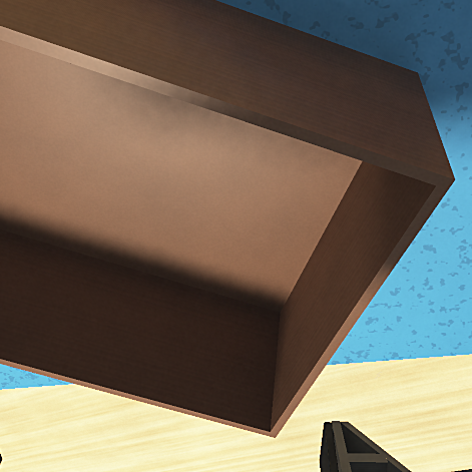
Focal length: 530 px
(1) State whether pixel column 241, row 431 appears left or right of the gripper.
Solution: Right
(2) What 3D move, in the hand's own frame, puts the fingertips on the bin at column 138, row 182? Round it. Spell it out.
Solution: Three centimetres to the left; zero centimetres up; twelve centimetres forward
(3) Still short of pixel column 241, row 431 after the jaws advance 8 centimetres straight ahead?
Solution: Yes
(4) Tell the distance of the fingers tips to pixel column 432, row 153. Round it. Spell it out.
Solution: Ten centimetres
